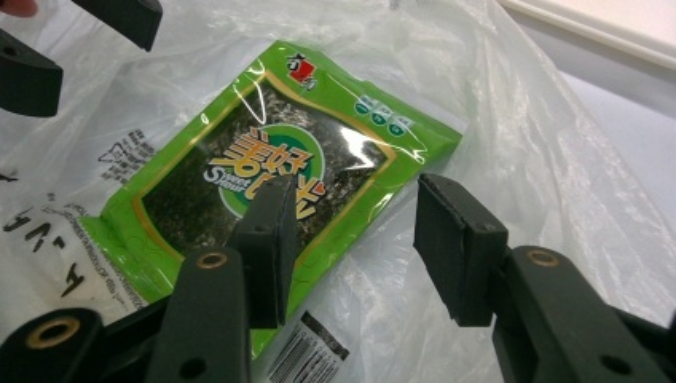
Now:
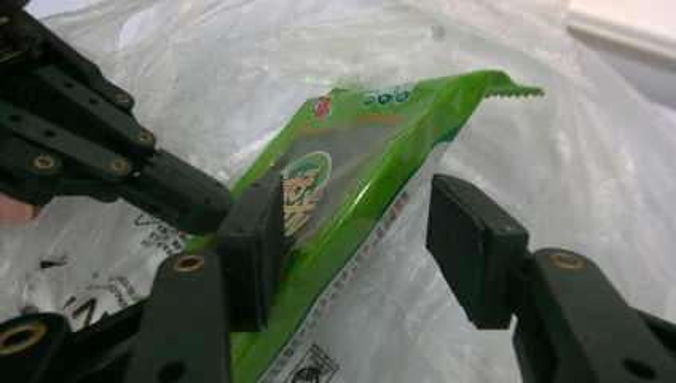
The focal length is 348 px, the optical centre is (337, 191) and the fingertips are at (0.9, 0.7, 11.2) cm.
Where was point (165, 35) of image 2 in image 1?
out of view
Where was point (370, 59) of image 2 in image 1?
[333, 23]
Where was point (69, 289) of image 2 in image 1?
[18, 206]
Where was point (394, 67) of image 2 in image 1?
[355, 34]
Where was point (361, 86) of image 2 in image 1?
[323, 48]
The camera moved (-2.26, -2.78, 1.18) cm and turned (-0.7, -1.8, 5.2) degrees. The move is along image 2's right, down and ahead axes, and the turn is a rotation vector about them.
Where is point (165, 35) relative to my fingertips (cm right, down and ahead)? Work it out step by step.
In image 1: out of view, so can't triangulate
Depth ≈ 19.5 cm
Right of the camera ≈ -9.8 cm
Down from the camera ≈ -8.8 cm
Offset = (right, down, depth) - fingertips = (-9.8, -8.8, 19.5) - (0.9, 0.7, 11.2) = (-10.7, -9.5, 8.3) cm
Is that point where the fingertips would close? no
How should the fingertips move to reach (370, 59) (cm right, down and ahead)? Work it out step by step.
In image 1: (333, 23)
Lens distortion: small
Without the rotation = (333, 23) rotated by (0.7, 1.8, -5.2) degrees = (328, 18)
Shift in x = 328 - 370 = -42 px
Pixels from centre = 328 - 337 = -9 px
Depth = (focal length · move right - pixels from centre · move ahead) / shift = (348 · (-2.26) - (-9) · 1.18) / (-42) = (-786.48 - (-10.62)) / (-42) = -775.86 / (-42) = 18.5 cm
Right of the camera = (x - centre x) · depth / focal length = (370 - 337) · 18.5 / 348 = 1.8 cm
Down from the camera = (y - centre y) · depth / focal length = (59 - 191) · 18.5 / 348 = -7.0 cm
Offset = (right, down, depth) - fingertips = (1.8, -7.0, 18.5) - (0.9, 0.7, 11.2) = (0.9, -7.7, 7.3) cm
Is that point where the fingertips would close? no
